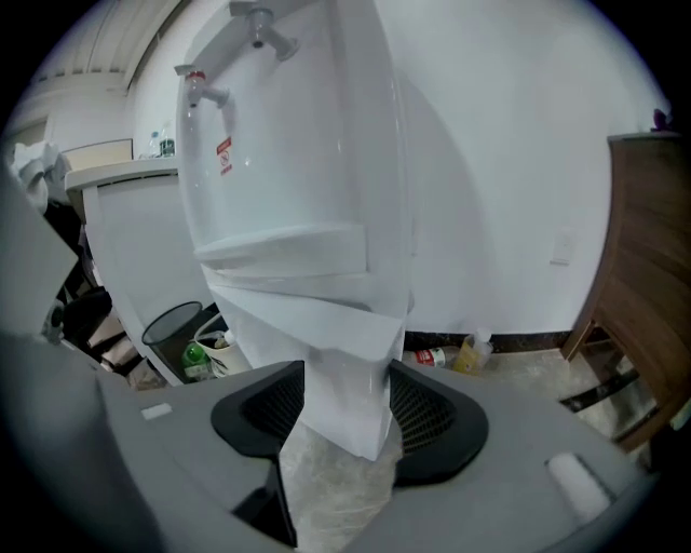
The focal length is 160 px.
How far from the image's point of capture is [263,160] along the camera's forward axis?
129 mm

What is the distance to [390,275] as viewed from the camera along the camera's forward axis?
0.112m

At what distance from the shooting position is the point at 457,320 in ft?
1.340

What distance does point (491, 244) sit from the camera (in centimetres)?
30.6

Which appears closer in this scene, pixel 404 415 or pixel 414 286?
pixel 404 415

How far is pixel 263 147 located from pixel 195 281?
671 millimetres

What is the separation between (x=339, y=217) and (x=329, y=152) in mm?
52

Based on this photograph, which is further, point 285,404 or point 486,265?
point 486,265

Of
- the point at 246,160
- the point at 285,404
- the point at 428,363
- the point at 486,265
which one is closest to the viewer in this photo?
the point at 285,404

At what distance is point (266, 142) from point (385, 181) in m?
0.127

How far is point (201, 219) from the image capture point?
178 millimetres

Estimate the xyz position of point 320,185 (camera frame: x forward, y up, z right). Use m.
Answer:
(0.119, 0.074, -0.022)

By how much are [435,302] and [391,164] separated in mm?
409

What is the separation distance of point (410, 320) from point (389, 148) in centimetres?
44.6

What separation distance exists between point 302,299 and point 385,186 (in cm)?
11.5

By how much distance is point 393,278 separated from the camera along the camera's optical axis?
0.368 ft

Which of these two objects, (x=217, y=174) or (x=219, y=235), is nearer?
(x=217, y=174)

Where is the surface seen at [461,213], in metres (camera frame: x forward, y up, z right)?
(0.306, 0.145, 0.255)

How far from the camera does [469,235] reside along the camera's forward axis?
0.319 m

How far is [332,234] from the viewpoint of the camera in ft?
0.357

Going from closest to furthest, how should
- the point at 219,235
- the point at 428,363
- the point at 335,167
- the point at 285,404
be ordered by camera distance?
the point at 285,404, the point at 335,167, the point at 219,235, the point at 428,363

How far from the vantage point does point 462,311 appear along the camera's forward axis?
1.292ft

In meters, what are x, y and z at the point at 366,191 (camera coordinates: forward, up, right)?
(0.099, 0.057, 0.013)
